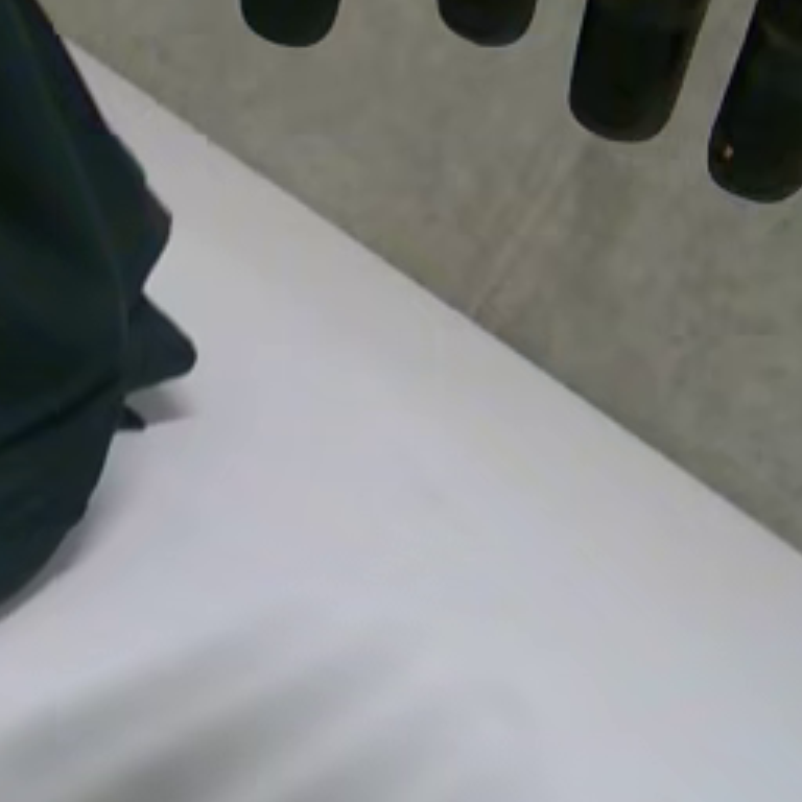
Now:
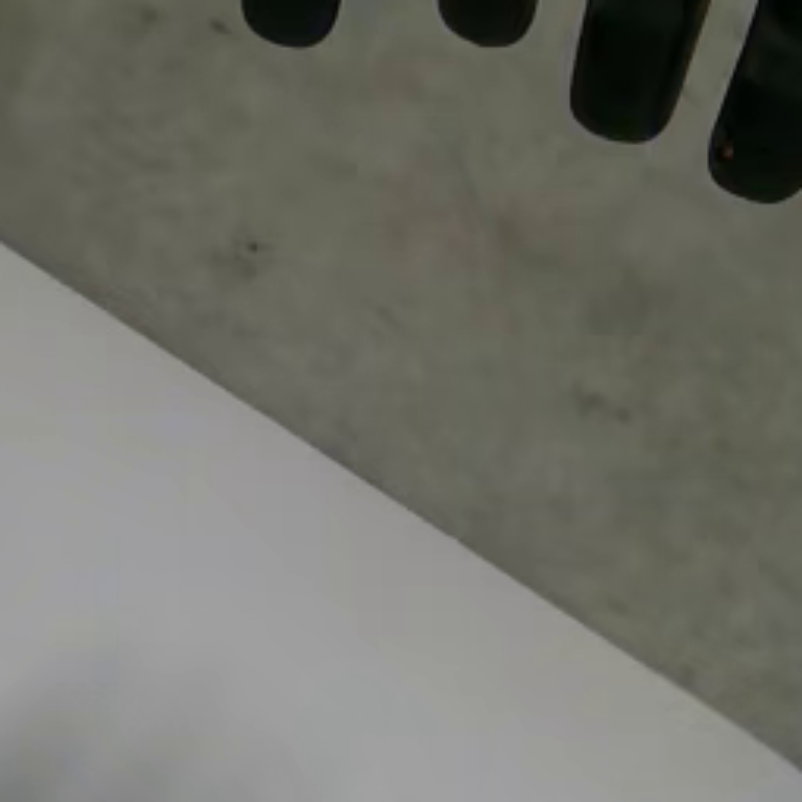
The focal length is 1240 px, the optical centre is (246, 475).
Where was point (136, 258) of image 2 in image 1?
[726, 420]
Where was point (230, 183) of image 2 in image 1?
out of view
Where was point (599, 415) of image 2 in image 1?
out of view
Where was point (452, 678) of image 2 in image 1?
out of view
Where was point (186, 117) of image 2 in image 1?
[799, 276]
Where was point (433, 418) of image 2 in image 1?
out of view
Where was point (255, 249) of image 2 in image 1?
out of view
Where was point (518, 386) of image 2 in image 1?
out of view
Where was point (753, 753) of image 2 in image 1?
out of view
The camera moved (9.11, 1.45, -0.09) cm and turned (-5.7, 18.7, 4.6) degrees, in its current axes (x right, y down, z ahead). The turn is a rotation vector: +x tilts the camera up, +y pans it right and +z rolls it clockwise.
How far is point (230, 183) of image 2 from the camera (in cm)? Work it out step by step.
In image 1: out of view, so can't triangulate
Estimated depth ≈ 68.4 cm
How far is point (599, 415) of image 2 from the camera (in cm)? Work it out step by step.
In image 1: out of view, so can't triangulate
Estimated depth ≈ 67.1 cm
